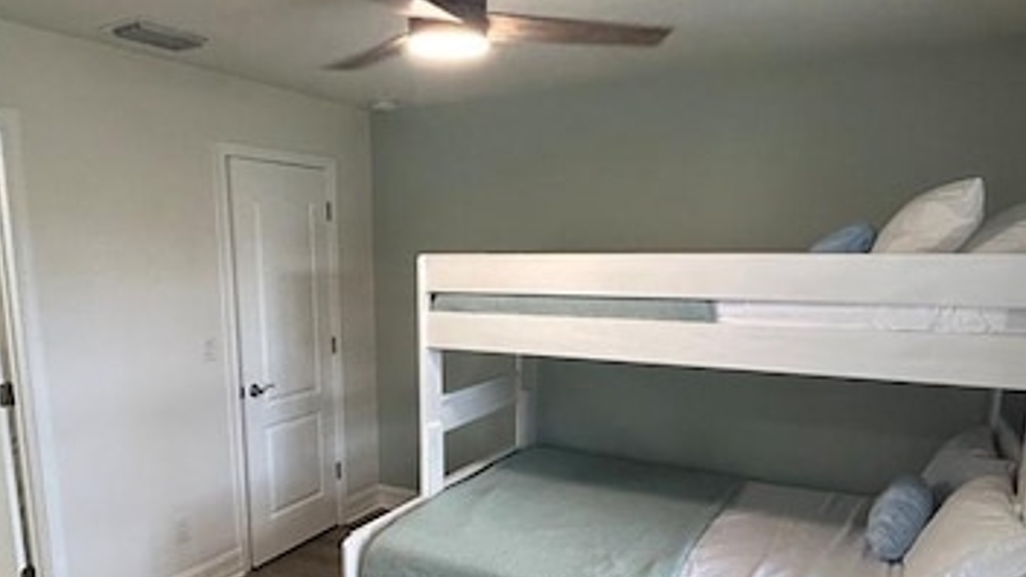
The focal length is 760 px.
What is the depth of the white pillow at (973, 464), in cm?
268.2
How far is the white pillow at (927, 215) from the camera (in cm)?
224.4
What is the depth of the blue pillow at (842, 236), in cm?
248.6
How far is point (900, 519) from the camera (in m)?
2.502
